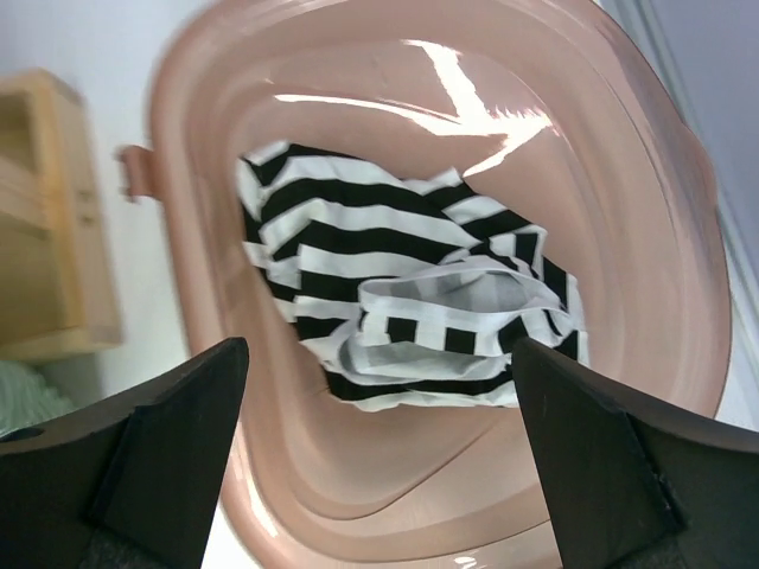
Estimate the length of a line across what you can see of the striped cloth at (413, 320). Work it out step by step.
True size ≈ 18.1 cm
Opposite edges: (409, 181), (416, 405)
Apparent size = sqrt((416 - 409)^2 + (405 - 181)^2) = 224 px
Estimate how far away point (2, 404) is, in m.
0.272
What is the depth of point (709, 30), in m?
0.436
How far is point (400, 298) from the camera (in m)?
0.302
